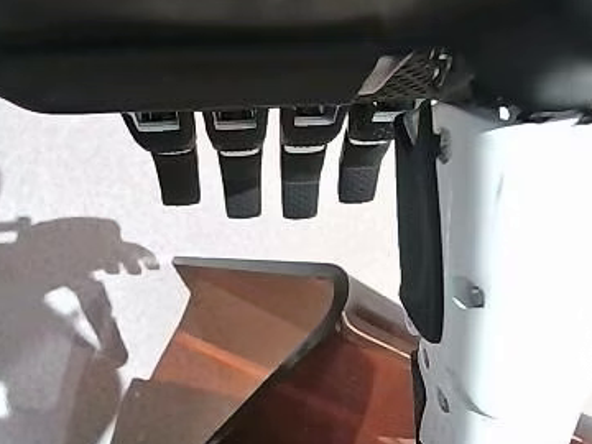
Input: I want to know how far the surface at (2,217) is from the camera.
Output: Approximately 51.6 centimetres.
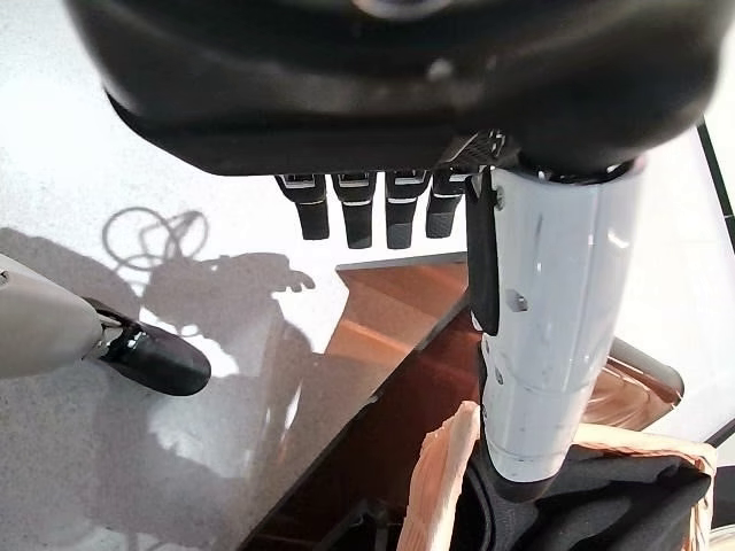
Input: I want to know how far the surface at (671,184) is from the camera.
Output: Approximately 118.8 centimetres.
